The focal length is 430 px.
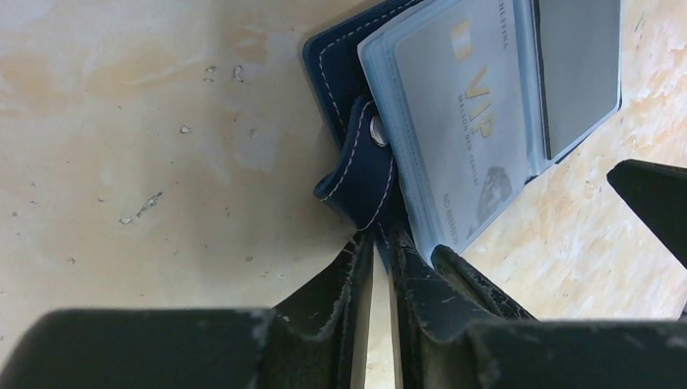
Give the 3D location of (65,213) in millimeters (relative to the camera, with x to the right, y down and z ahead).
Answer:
(-62, 4, 100)

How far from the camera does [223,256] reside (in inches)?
4.97

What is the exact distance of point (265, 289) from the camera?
13.8cm

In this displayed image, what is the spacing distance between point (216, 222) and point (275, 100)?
1.47 inches

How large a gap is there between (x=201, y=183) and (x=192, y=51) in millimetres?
33

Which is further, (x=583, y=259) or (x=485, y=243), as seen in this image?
(x=583, y=259)

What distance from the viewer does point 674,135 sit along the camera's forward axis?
0.936 ft

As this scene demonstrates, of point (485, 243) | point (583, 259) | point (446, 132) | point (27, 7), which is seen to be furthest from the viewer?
point (583, 259)

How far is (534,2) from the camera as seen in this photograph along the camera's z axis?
5.69 inches

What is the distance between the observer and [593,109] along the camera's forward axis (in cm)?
19.2

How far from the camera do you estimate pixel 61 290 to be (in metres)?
0.11

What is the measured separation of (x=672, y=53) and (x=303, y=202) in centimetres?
25.3

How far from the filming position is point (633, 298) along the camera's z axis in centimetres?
36.2

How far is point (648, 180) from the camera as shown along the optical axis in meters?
0.15

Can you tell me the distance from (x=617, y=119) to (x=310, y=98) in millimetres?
199

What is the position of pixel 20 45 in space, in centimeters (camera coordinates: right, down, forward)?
(-6.2, -2.9, 8.6)

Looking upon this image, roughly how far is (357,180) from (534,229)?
0.454 ft

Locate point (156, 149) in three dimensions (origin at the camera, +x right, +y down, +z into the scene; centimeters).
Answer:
(-4.5, -1.1, 10.6)

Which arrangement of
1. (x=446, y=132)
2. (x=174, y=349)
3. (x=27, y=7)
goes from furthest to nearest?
(x=446, y=132), (x=27, y=7), (x=174, y=349)

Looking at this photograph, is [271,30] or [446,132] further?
[446,132]

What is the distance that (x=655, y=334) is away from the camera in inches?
1.22

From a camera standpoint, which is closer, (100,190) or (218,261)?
(100,190)
